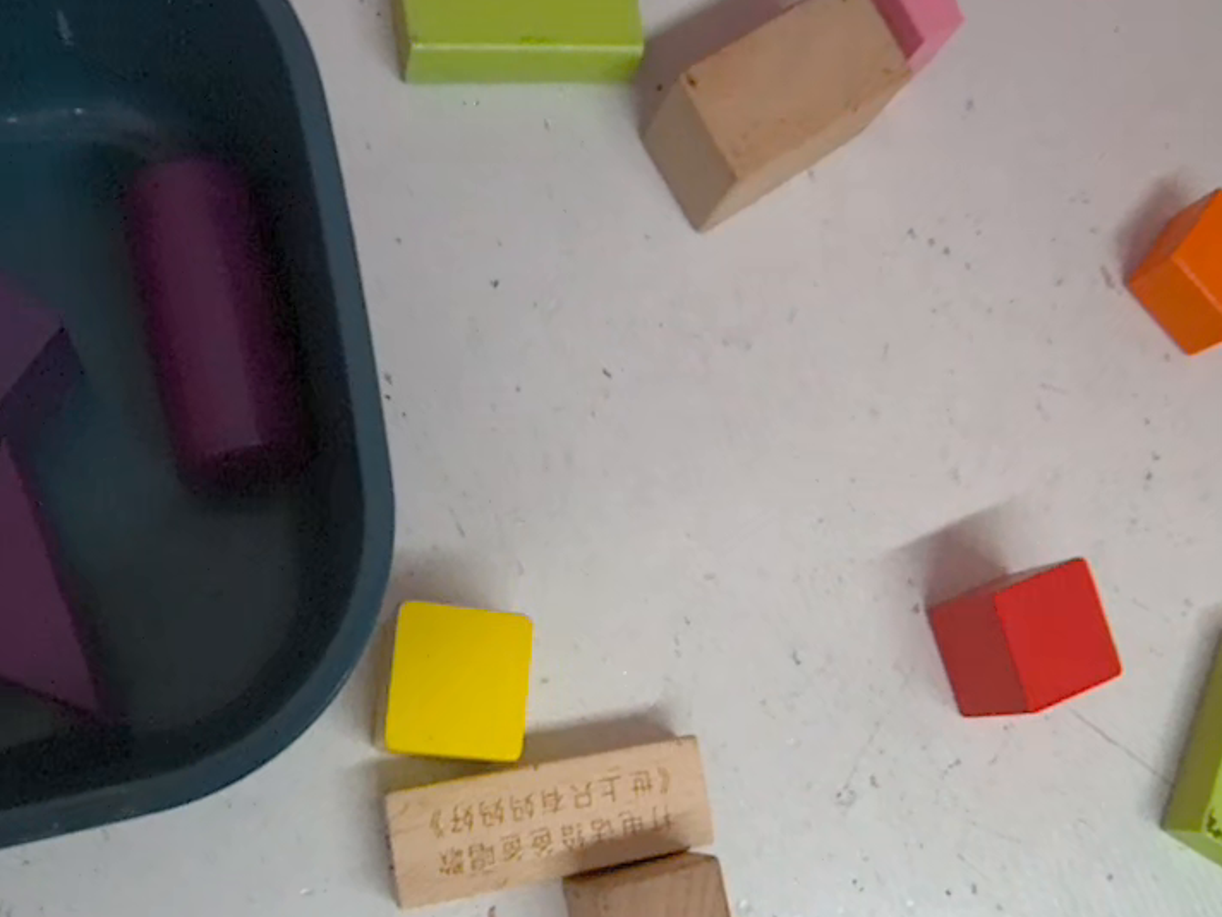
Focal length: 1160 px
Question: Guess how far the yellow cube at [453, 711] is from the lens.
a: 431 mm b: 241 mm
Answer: b

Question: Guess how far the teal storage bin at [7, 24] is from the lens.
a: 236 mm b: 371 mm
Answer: a

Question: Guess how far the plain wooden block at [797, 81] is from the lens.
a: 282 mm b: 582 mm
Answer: a

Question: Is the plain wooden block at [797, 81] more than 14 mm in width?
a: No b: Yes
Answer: b

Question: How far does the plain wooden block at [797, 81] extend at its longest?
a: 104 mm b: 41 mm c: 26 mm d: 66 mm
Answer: d

